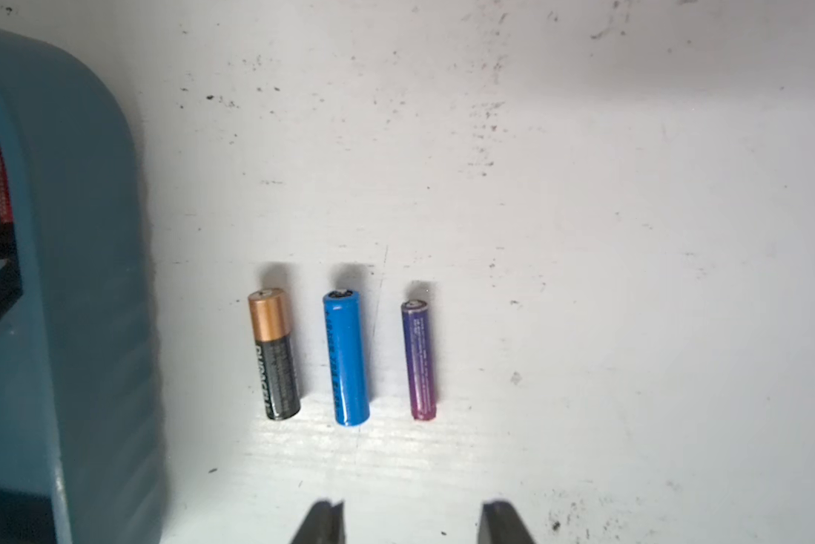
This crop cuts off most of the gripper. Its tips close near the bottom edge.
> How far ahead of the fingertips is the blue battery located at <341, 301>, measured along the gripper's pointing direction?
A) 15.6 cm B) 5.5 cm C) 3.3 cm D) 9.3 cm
D
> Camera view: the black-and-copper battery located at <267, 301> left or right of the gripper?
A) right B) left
B
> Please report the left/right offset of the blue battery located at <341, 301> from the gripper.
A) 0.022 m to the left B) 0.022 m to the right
A
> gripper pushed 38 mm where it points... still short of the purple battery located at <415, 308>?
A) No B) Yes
B
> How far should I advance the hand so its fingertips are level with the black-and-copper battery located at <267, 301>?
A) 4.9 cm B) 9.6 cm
B
